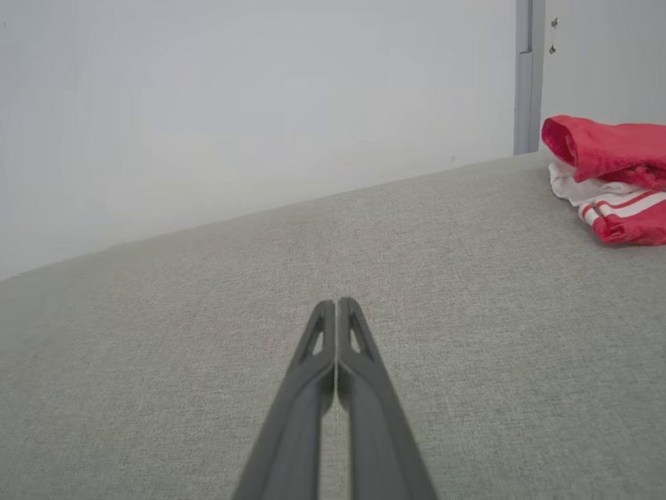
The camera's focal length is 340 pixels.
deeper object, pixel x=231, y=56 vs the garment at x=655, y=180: pixel x=231, y=56
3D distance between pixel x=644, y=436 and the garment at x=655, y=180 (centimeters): 19.7
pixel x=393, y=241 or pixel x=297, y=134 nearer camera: pixel x=393, y=241
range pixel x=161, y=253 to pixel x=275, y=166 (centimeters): 28.2
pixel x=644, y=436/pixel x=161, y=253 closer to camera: pixel x=644, y=436
